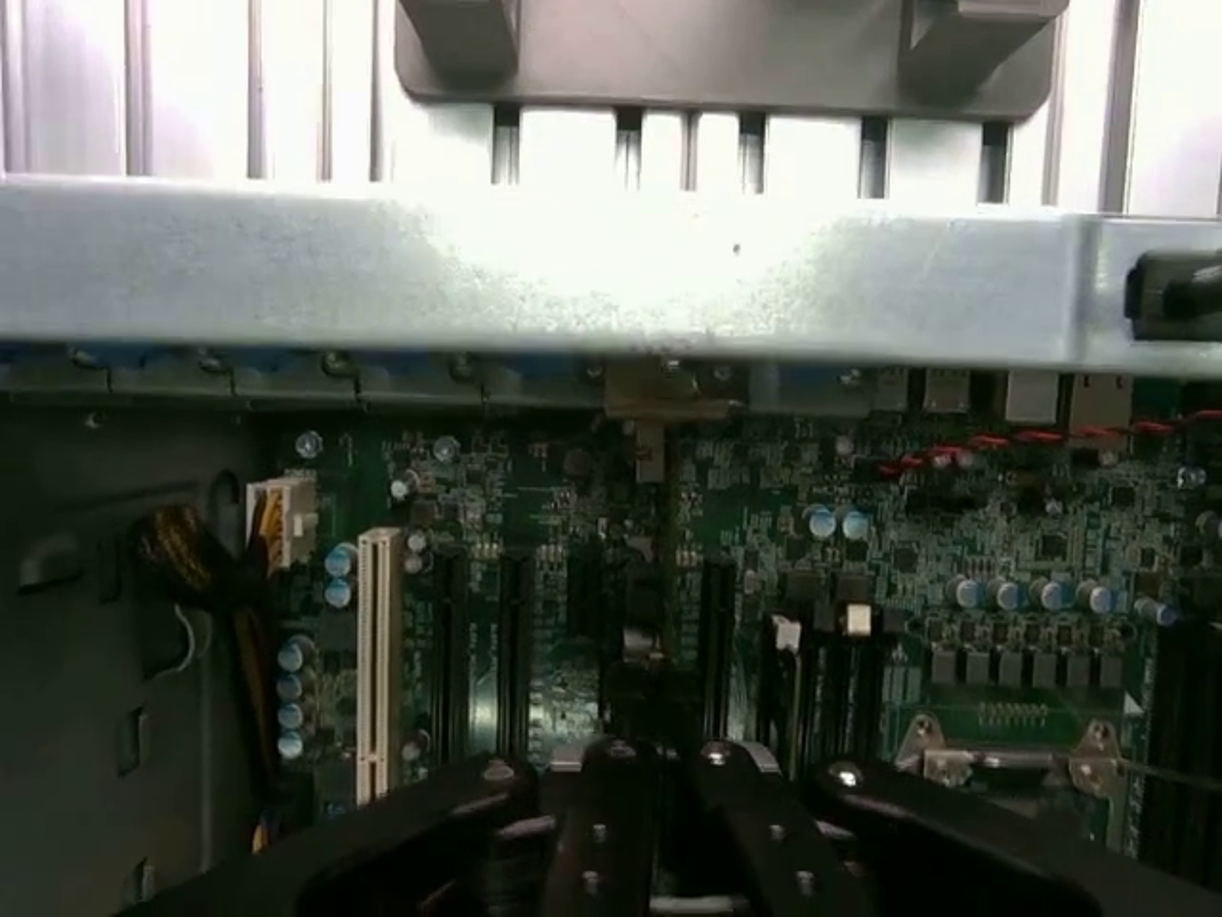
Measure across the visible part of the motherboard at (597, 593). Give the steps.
Actual size ≈ 27.4 cm
Edges: (282, 580), (1175, 618)
Size in pixels = √((1175 - 282)² + (618 - 580)²) = 894 px
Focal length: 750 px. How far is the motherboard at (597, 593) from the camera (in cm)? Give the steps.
Distance = focal length × actual size / size in pixels = 750 × 27.4 / 894 = 23.0 cm
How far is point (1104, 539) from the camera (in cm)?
23.3
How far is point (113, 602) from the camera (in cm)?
16.7
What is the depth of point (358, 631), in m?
0.220
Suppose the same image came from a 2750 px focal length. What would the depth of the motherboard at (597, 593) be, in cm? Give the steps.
Distance = focal length × actual size / size in pixels = 2750 × 27.4 / 894 = 84.3 cm
